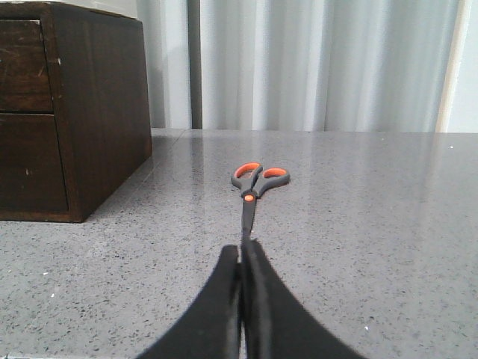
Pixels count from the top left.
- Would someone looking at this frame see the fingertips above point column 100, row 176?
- No
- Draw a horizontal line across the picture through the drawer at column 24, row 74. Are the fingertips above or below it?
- Below
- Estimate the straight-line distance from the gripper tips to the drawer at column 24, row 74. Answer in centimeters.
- Around 30.9 centimeters
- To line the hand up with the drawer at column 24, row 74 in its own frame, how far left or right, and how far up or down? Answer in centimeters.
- Left 19.3 centimeters, up 3.5 centimeters
